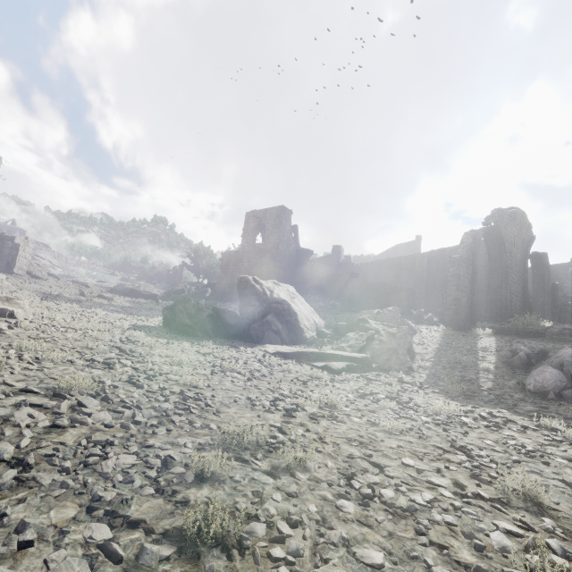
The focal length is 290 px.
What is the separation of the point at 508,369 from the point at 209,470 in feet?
31.9

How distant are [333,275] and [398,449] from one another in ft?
77.9

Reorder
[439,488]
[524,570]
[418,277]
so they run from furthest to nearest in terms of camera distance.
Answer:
[418,277]
[439,488]
[524,570]

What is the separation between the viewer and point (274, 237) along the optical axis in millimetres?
32250

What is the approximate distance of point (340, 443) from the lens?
3.28 metres

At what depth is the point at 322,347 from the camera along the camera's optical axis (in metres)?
13.7

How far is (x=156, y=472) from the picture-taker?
6.93ft

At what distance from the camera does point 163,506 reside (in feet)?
5.79

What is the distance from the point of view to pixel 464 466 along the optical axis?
303 centimetres

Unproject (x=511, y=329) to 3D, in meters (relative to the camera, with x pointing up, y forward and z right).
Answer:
(-1.87, 12.32, 9.72)

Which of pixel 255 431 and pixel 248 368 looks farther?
pixel 248 368

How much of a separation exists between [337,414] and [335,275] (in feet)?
74.1

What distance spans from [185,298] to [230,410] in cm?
1016

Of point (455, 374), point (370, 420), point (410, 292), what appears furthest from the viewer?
point (410, 292)

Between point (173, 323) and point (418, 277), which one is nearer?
point (173, 323)

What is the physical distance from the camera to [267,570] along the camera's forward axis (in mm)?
1437

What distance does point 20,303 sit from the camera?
8.19 m

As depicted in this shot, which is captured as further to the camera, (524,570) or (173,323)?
(173,323)

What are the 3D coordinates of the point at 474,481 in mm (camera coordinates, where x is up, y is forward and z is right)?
(-1882, 2756, 1813)

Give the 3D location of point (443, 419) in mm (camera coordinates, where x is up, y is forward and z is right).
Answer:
(-2186, 4680, 2581)

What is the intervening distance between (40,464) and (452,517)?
9.66 feet

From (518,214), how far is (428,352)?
1421 cm

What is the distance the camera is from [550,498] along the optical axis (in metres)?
2.42
